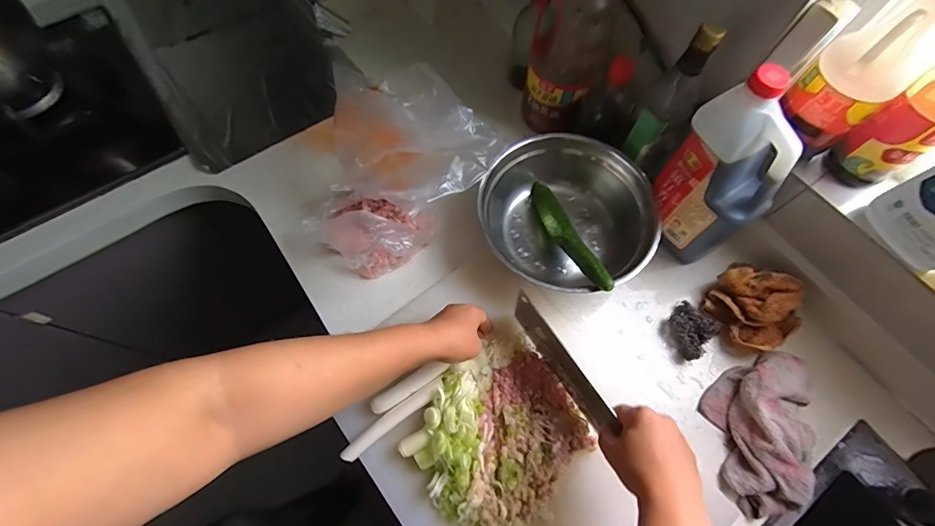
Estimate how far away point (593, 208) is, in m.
0.537
